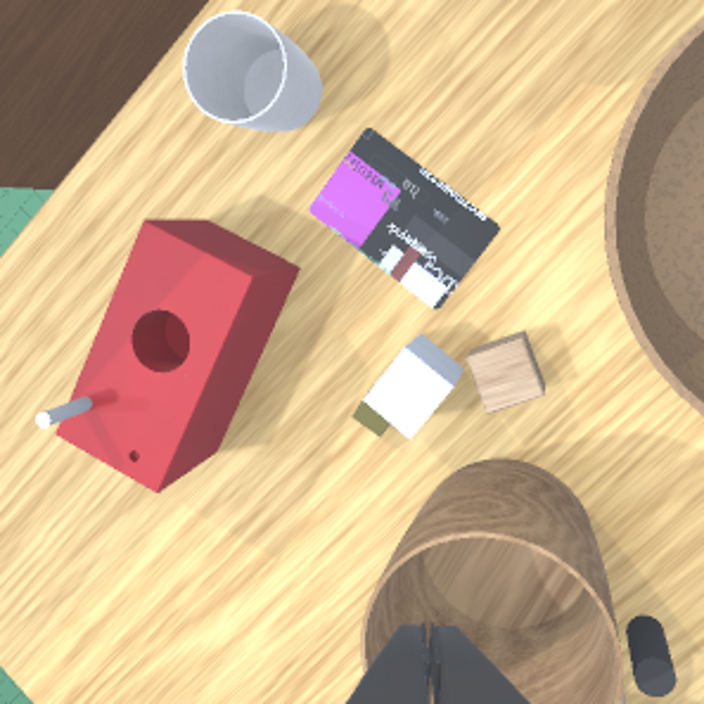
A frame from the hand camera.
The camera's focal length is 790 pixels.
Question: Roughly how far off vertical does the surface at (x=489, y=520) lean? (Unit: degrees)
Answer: 0

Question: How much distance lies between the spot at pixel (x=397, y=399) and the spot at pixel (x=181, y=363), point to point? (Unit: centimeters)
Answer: 10.8

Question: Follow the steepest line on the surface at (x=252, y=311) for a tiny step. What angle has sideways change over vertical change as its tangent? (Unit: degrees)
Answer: 0

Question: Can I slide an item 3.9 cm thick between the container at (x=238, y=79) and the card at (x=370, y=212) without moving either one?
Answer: No.

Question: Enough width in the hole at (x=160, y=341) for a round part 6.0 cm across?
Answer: No.

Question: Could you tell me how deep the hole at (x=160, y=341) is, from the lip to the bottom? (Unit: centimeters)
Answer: 3.2

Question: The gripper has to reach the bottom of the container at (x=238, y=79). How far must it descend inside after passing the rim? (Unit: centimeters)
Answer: 6.1

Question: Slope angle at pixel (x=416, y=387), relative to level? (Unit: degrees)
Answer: 0

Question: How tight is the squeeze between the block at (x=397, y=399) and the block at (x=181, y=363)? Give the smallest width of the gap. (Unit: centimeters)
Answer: 6.5

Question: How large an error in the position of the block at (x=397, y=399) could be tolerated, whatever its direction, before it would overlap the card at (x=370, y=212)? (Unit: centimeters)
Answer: 1.4

